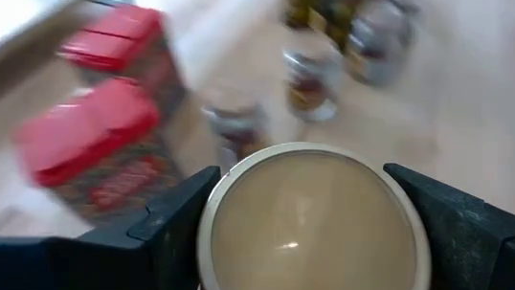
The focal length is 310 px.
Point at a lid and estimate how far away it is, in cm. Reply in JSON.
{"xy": [311, 227], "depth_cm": 8.7}
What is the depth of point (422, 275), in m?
0.07
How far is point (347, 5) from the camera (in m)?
0.27
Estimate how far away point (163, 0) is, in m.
0.40
